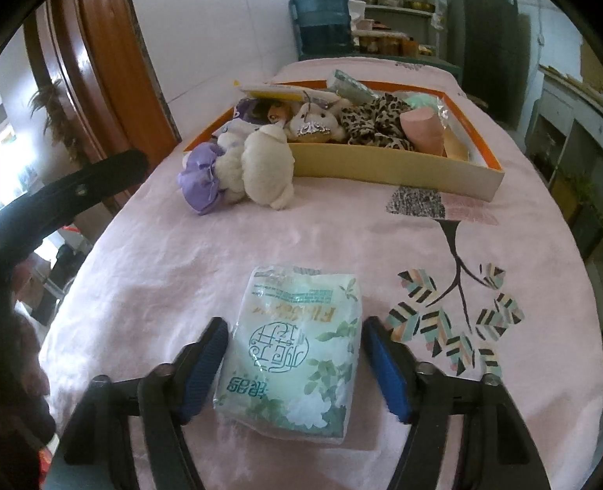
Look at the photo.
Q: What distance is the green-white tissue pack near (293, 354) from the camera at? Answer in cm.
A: 9.0 cm
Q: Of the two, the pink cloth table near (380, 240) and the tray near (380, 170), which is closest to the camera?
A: The pink cloth table
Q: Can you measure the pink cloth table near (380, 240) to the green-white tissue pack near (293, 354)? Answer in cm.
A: 9.5 cm
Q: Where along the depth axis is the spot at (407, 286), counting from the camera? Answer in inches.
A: 5.1 in
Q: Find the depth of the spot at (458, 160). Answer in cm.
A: 14.8 cm
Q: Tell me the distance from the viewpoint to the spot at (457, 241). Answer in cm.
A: 14.4 cm
